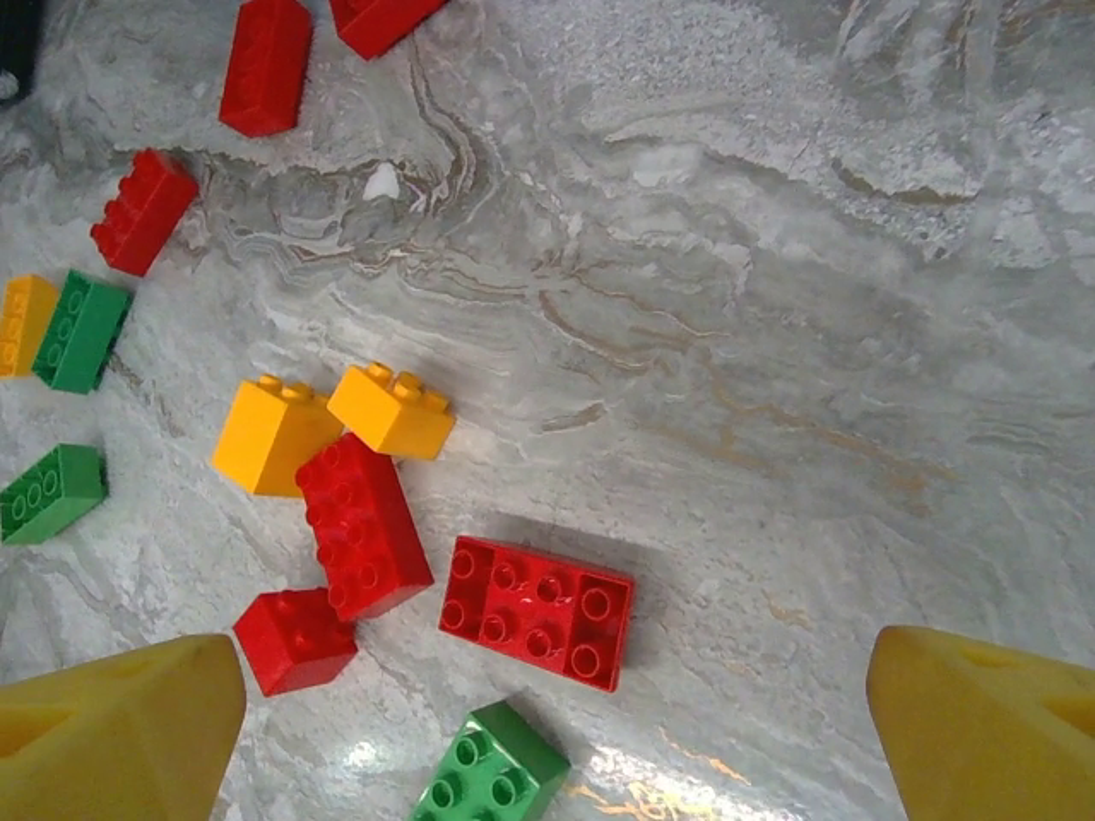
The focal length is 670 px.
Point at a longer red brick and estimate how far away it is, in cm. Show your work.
Position in the image: (361, 524)
Endpoints: (316, 539), (408, 508)
Size in the image = √((408 − 316)² + (539 − 508)²) = 97 px
Actual size ≈ 3.6 cm
Depth = focal length × actual size ÷ size in the image = 670 × 3.6 ÷ 97 = 24.9 cm
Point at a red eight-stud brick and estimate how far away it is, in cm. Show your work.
Position in the image: (536, 611)
Endpoints: (523, 662), (550, 556)
Size in the image = √((550 − 523)² + (662 − 556)²) = 109 px
Actual size ≈ 3.4 cm
Depth = focal length × actual size ÷ size in the image = 670 × 3.4 ÷ 109 = 20.9 cm
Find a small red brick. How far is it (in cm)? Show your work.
Position in the image: (296, 640)
Endpoints: (277, 593), (319, 684)
Size in the image = √((319 − 277)² + (684 − 593)²) = 100 px
Actual size ≈ 3.9 cm
Depth = focal length × actual size ÷ size in the image = 670 × 3.9 ÷ 100 = 26.1 cm
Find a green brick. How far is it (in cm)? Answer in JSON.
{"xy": [491, 768], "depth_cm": 20.0}
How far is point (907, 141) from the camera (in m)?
0.19
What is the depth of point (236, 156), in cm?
35.6
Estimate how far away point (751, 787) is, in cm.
18.3
